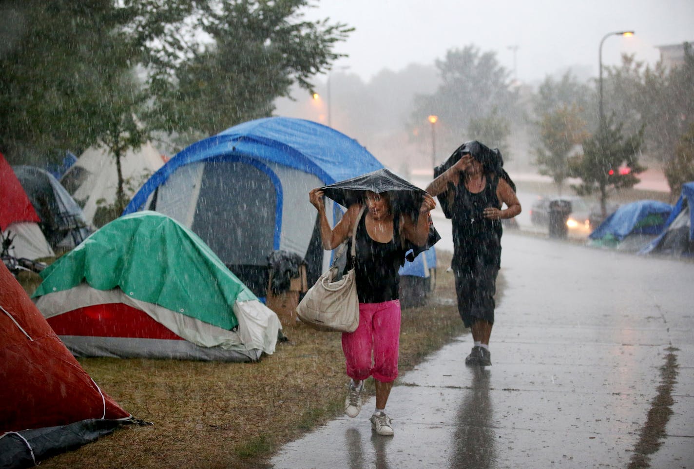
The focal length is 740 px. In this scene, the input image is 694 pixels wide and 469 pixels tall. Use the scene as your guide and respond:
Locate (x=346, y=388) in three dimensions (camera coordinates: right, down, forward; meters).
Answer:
(-0.01, 1.27, 6.07)

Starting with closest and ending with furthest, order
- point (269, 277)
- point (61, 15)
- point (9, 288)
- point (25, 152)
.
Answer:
point (9, 288) → point (269, 277) → point (61, 15) → point (25, 152)

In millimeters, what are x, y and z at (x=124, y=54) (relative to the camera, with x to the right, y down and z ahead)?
(-4638, -3735, 15328)

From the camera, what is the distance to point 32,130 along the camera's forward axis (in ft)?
40.5

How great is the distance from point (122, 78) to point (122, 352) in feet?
34.2

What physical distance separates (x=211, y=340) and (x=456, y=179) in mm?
2720

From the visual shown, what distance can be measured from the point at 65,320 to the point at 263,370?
2.01 m

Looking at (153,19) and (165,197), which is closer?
(165,197)

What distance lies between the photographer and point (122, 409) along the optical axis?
196 inches

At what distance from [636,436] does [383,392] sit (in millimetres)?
1657

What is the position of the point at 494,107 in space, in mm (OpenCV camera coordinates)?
(9665, -8323, 48312)

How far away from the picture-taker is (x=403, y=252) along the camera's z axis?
5078mm

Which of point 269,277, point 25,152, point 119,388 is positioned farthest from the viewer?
point 25,152

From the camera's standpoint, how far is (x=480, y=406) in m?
5.48

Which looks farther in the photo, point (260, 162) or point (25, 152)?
point (25, 152)

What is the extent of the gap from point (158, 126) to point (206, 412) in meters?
9.60

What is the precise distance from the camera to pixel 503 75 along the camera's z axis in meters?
75.8

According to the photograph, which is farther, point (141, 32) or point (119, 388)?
point (141, 32)

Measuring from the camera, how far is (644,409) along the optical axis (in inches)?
211

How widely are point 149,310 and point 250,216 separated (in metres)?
3.48

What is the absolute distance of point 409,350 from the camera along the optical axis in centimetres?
746

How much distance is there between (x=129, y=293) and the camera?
6844 mm

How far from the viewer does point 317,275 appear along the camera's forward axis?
974cm
